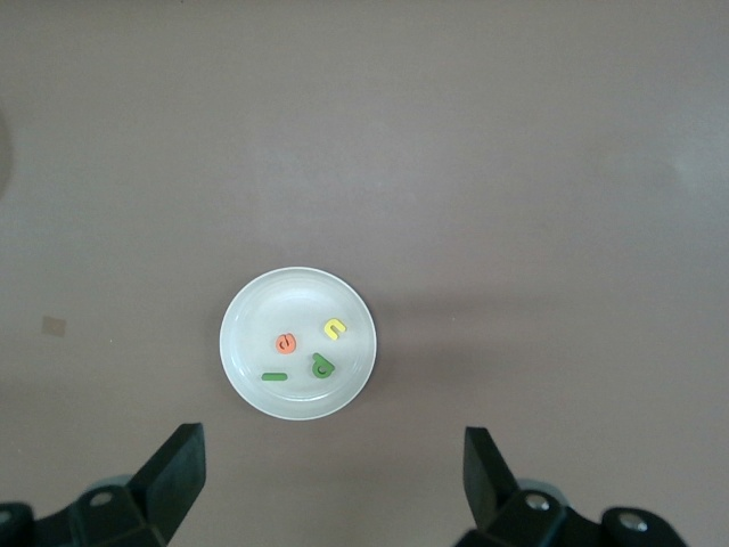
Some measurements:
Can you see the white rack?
nope

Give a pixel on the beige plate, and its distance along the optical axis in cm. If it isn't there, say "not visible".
(253, 325), 57 cm

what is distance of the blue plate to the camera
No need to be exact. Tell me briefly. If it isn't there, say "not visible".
not visible

